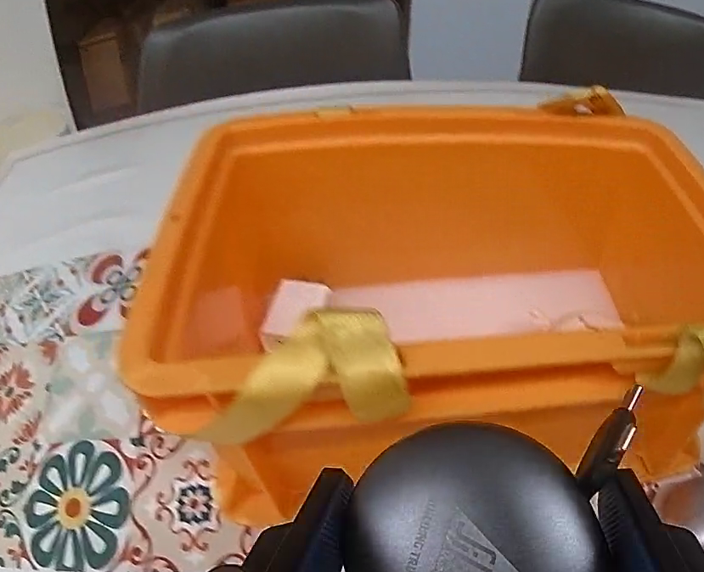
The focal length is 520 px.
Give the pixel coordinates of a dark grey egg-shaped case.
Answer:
[483, 552]

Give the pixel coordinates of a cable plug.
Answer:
(623, 421)

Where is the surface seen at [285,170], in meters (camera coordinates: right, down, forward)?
(-0.042, -0.070, 0.314)

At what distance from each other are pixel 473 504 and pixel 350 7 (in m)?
0.696

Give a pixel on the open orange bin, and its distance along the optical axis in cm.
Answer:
(313, 179), 31.9 cm

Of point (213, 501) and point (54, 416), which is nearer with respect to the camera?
point (213, 501)

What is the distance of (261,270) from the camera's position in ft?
1.157

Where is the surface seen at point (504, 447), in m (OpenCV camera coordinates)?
(0.029, 0.032, 0.095)

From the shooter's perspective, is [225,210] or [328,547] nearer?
[328,547]

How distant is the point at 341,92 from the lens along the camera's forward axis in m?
0.655

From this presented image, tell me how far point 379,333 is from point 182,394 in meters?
0.071

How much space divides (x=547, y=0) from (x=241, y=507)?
731 mm

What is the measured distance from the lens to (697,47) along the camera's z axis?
638 millimetres

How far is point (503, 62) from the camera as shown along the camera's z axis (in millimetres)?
1079

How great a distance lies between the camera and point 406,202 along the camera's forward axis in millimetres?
332

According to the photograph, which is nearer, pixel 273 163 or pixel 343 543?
pixel 343 543

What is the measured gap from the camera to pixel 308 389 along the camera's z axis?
167mm

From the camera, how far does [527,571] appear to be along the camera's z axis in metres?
0.082

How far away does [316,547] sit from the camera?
0.090 m

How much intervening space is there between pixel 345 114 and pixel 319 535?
256 mm
